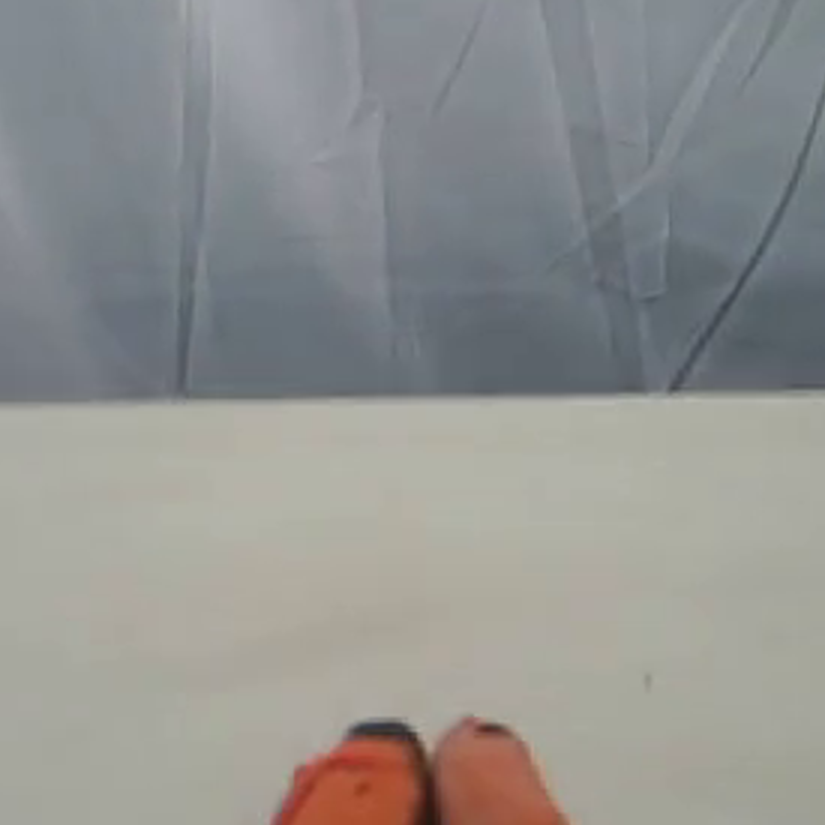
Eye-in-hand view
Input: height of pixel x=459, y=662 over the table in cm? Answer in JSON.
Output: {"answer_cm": 0.0}
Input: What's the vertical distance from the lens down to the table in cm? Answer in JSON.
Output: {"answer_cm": 28.6}
